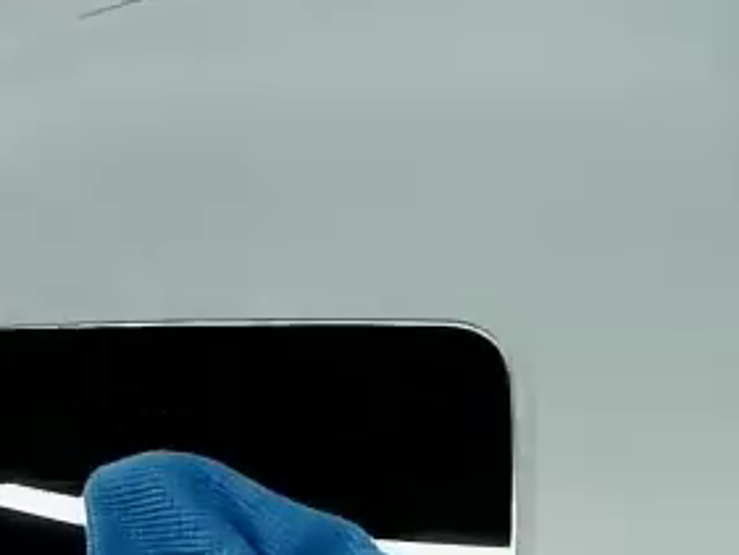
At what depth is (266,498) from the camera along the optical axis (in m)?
0.111

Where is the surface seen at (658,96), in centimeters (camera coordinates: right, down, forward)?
(15.6, -9.9, 25.3)

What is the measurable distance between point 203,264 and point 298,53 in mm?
160

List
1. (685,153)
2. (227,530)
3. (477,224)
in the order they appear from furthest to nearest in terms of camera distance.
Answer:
(685,153)
(477,224)
(227,530)

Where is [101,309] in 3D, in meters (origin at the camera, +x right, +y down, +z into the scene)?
(-0.098, 0.010, 0.187)

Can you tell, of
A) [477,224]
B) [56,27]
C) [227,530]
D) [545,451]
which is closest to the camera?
[227,530]

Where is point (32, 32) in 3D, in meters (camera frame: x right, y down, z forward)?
(-0.304, -0.258, 0.432)

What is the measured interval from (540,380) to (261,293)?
9.5 centimetres

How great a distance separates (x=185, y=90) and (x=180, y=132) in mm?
44

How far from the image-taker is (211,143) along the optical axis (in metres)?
0.249

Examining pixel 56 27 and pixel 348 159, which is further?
pixel 56 27

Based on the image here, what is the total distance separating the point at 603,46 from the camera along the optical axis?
0.287 meters

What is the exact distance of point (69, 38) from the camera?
0.391 m

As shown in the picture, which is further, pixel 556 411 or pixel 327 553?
pixel 556 411

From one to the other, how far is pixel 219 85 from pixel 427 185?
141 mm

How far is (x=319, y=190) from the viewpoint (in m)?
0.217

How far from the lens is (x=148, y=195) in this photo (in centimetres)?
22.9

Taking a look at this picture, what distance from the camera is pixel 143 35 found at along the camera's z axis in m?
0.356

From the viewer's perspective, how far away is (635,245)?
18.9 centimetres

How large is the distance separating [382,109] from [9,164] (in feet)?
0.705

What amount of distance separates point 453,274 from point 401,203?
39mm

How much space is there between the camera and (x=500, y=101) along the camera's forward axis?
0.818ft

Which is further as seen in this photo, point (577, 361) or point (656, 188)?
point (656, 188)
